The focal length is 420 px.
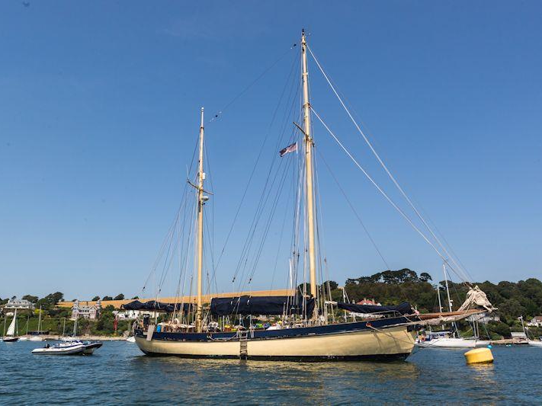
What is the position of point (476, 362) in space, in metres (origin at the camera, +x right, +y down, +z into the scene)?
(18.76, 14.59, 38.82)

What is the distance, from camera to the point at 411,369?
30434 mm

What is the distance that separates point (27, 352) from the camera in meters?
68.9

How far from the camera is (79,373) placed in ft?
114

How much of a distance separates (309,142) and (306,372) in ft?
75.4

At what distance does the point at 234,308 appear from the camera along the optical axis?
4126 cm

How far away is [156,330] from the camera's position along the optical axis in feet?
147

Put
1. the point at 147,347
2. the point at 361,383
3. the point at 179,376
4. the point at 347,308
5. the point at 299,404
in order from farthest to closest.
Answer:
the point at 147,347 > the point at 347,308 > the point at 179,376 > the point at 361,383 > the point at 299,404

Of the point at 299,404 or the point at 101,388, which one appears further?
the point at 101,388

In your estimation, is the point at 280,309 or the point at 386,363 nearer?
the point at 386,363

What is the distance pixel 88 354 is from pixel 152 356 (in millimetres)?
16958

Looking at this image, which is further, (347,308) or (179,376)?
(347,308)

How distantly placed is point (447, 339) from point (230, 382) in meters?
61.8

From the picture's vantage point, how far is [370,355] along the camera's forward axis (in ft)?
110

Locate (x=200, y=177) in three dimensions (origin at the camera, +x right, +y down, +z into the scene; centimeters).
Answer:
(-916, -337, 5488)

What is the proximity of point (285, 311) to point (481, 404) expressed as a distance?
20384 mm

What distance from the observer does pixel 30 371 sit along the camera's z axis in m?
36.9

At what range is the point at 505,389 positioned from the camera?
81.0 feet

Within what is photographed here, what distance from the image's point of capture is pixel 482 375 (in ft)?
102

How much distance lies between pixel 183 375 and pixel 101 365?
17.1 m

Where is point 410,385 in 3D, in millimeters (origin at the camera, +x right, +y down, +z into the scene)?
(8050, 10527, 24437)

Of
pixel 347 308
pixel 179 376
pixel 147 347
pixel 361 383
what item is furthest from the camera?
pixel 147 347

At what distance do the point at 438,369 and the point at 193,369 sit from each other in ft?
65.0
